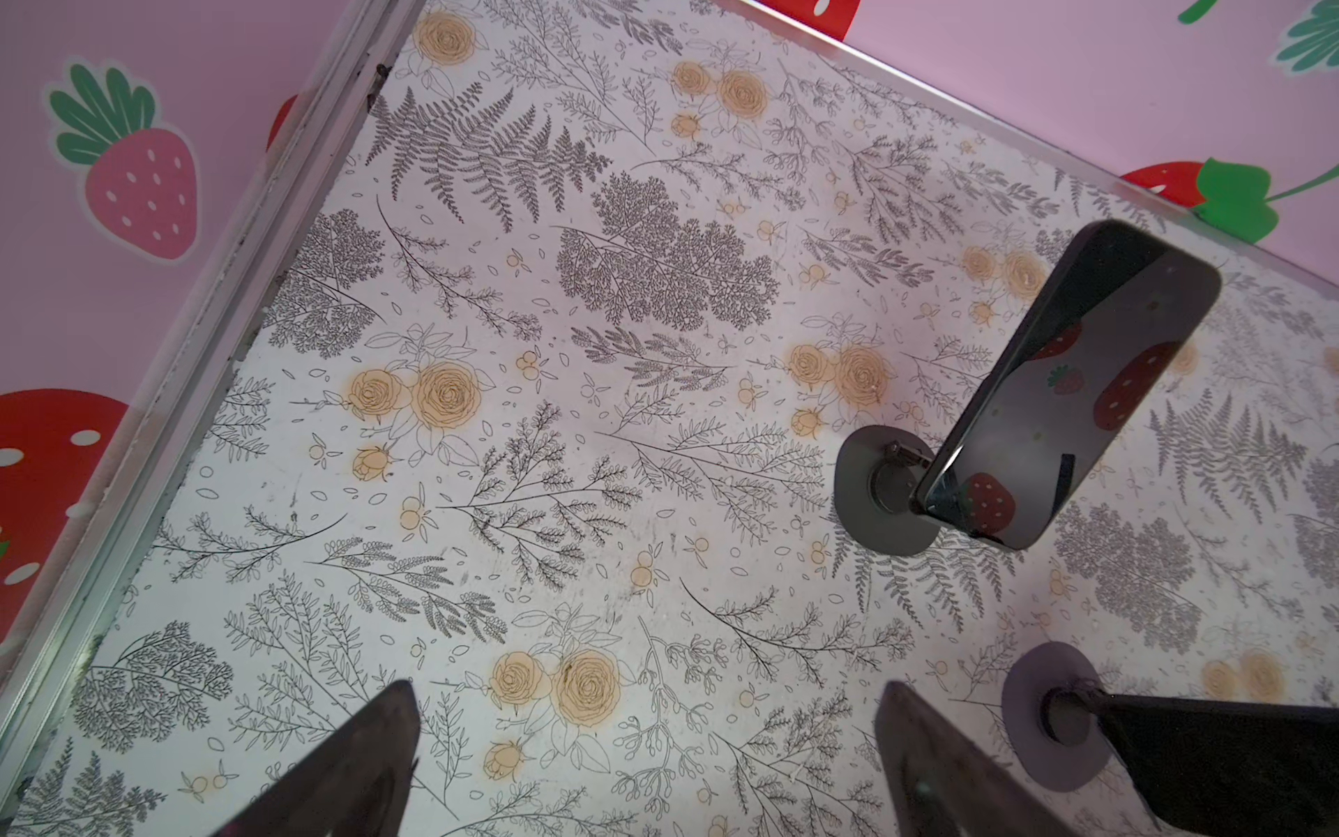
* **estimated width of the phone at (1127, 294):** 6.9 centimeters
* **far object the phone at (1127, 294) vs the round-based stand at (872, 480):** The round-based stand
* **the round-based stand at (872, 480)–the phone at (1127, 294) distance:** 15.1 centimeters
